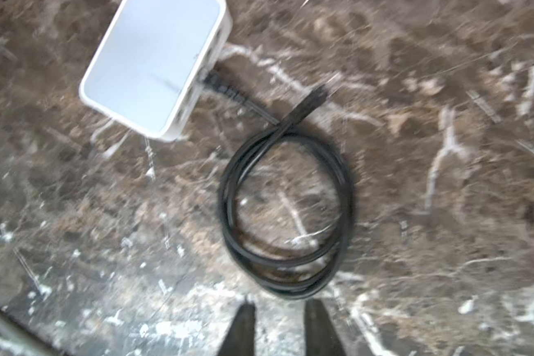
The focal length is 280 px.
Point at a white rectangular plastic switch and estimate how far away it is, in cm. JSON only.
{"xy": [170, 26], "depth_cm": 19.3}
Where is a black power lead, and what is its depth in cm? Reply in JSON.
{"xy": [285, 131], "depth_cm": 19.9}
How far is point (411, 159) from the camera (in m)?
0.199
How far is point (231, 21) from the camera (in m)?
0.214
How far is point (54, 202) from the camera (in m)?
0.210
